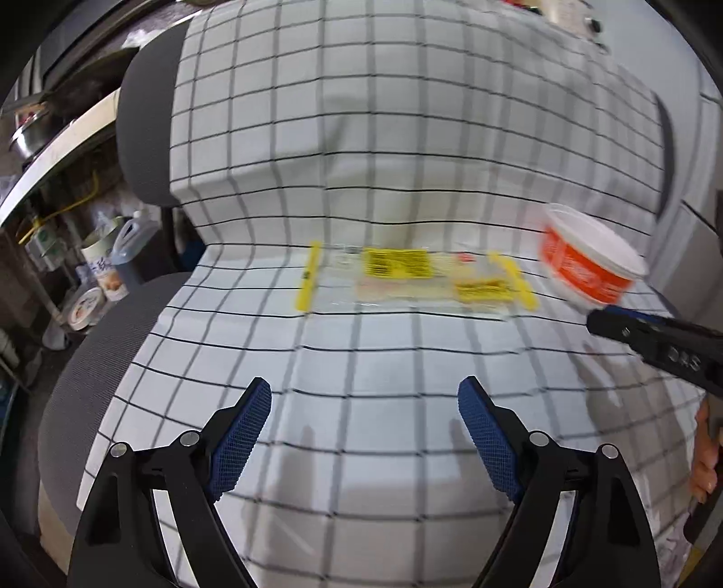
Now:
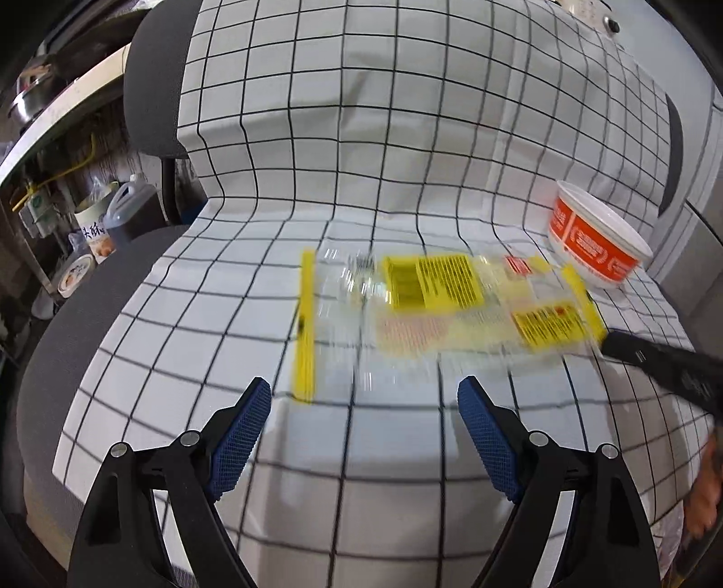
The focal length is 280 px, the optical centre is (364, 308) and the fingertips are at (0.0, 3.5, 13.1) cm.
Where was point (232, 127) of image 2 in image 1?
[222, 180]
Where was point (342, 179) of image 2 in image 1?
[332, 224]
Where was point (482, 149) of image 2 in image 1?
[468, 182]
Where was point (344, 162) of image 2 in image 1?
[332, 207]
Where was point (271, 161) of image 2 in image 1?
[262, 210]
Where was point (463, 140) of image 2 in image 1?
[449, 175]
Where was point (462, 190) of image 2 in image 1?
[451, 224]
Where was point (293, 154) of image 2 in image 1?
[283, 203]
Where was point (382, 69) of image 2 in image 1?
[360, 112]
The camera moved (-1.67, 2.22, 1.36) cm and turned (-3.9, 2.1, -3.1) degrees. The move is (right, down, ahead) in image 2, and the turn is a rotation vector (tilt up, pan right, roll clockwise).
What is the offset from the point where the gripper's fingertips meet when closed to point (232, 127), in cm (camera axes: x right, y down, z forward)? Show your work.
Same point in image 1: (222, 180)
Lens distortion: too large to triangulate
Estimated depth ≈ 20.6 cm
Right of the camera ≈ -12.7 cm
Down from the camera ≈ -17.5 cm
From the fingertips = (right, down, depth) − fingertips = (-12.7, -17.5, 20.6) − (0.0, 3.5, 13.1) = (-12.7, -21.0, 7.5) cm
Would the fingertips close on that exact spot? no
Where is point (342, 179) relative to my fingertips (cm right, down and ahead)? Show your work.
Same point in image 1: (332, 224)
Lens distortion: too large to triangulate
Estimated depth ≈ 27.4 cm
Right of the camera ≈ -2.3 cm
Down from the camera ≈ -13.6 cm
From the fingertips = (right, down, depth) − fingertips = (-2.3, -13.6, 27.4) − (0.0, 3.5, 13.1) = (-2.3, -17.1, 14.3) cm
Would the fingertips close on that exact spot? no
